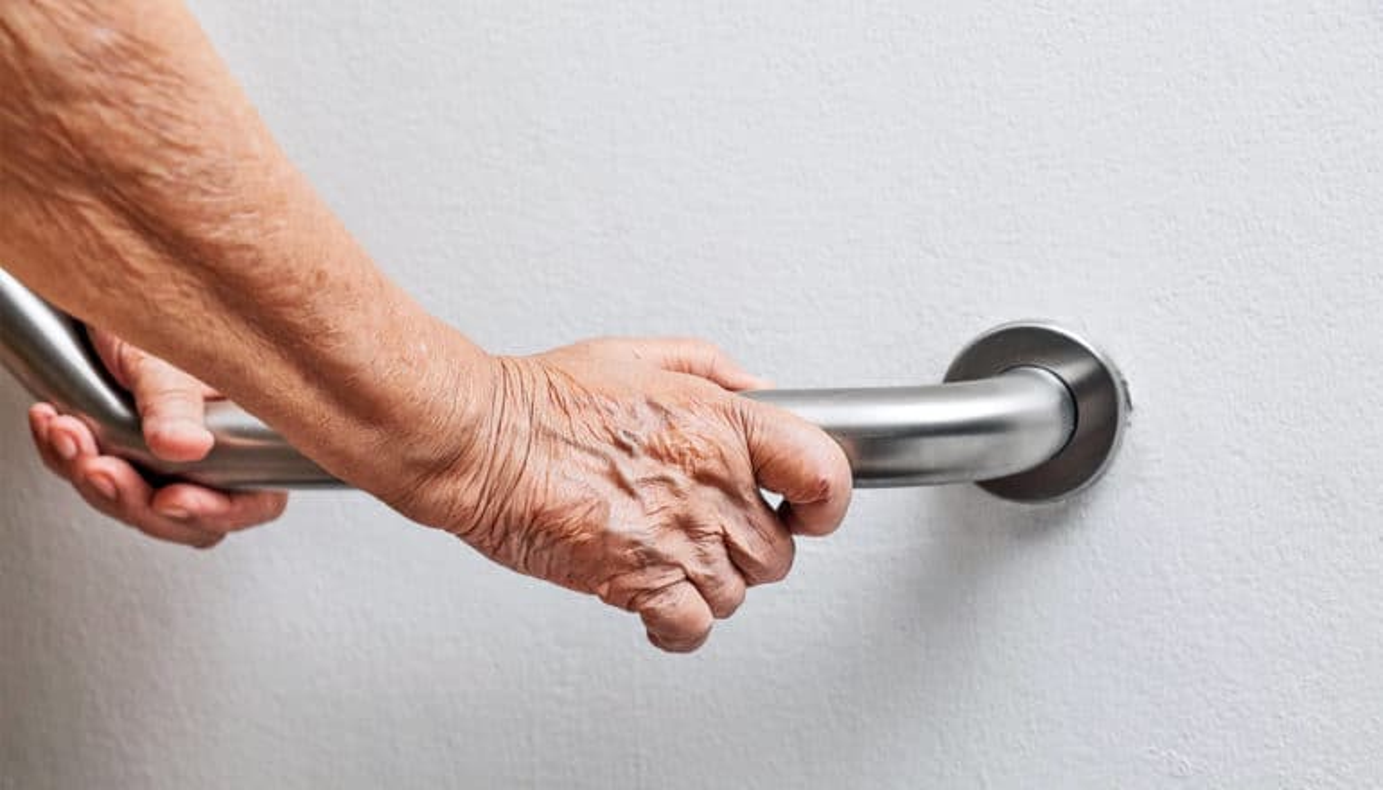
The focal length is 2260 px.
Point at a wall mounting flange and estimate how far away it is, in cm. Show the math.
Position in the image: (1083, 390)
Edges: (1017, 322), (1091, 482)
Size in pixels = √((1091 − 1017)² + (482 − 322)²) = 176 px
Actual size ≈ 7.2 cm
Distance = focal length × actual size ÷ size in pixels = 2260 × 7.2 ÷ 176 = 92.5 cm
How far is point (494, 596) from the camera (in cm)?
107.0
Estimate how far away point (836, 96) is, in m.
0.961
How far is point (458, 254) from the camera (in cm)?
106.0
